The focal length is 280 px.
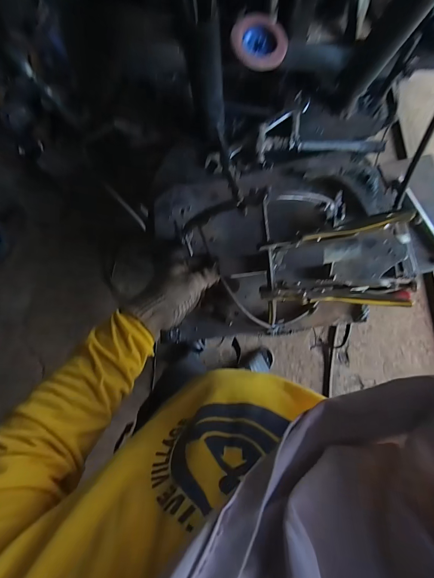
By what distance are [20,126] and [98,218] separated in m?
0.54

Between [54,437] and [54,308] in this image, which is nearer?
[54,437]

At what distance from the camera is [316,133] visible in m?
0.54

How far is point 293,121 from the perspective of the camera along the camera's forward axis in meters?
0.52

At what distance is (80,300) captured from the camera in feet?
4.43

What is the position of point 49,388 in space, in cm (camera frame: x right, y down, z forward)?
(-17.7, 10.6, 30.1)

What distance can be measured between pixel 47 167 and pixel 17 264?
0.53 m

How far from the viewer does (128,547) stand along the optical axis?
0.17 m

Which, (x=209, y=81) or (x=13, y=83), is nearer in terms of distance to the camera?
(x=209, y=81)

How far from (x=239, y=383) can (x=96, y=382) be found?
0.554 feet

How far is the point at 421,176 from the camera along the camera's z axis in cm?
77.8

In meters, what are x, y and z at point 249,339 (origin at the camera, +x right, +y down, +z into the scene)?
(0.151, 0.234, 1.329)

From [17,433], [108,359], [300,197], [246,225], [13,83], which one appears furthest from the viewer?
[13,83]

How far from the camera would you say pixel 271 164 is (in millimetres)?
528

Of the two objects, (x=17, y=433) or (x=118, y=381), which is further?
(x=118, y=381)

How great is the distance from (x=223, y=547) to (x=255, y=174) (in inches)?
20.45

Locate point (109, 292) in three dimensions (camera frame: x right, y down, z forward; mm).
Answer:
(-518, 16, 1375)

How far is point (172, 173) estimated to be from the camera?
0.54 meters

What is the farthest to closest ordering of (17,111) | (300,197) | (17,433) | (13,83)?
(17,111) → (13,83) → (300,197) → (17,433)

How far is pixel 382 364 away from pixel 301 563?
4.358 feet

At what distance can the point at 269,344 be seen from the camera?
1300 mm

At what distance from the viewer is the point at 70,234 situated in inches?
52.26

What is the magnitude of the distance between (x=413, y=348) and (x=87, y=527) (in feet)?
4.78
